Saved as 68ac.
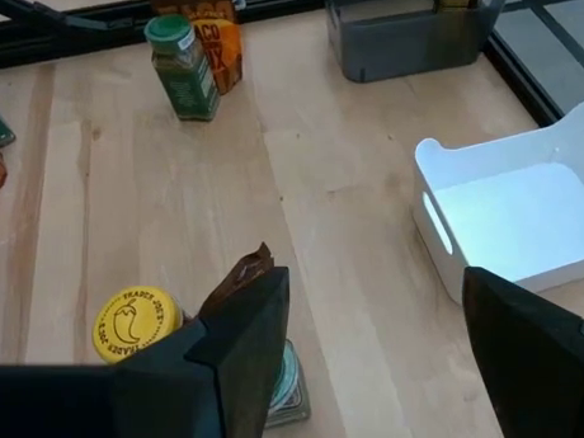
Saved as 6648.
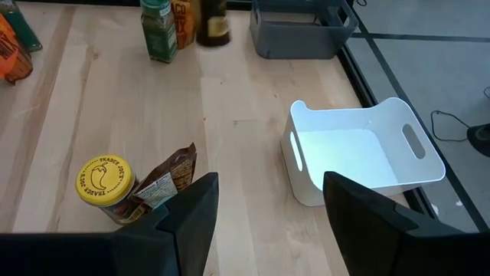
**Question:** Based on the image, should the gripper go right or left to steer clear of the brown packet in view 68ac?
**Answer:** right

